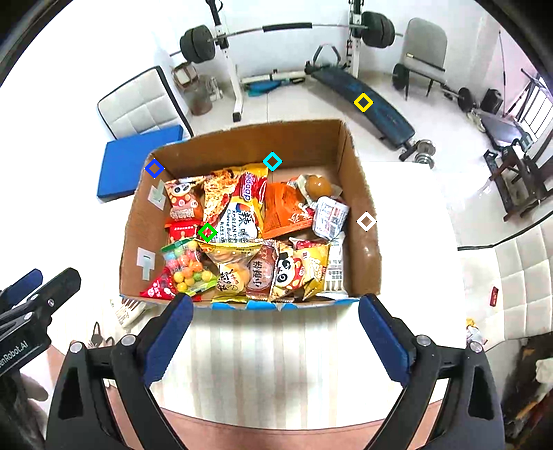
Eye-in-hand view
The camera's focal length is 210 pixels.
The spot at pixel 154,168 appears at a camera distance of 32.4 centimeters.
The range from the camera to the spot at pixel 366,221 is 24.0 centimeters.
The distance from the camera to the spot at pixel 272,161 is 35.9 centimeters.
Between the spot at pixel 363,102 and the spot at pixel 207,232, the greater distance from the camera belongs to the spot at pixel 363,102.
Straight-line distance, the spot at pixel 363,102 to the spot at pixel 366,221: 138.3 centimeters.
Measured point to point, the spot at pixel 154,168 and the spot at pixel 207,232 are 16.1 centimeters apart.
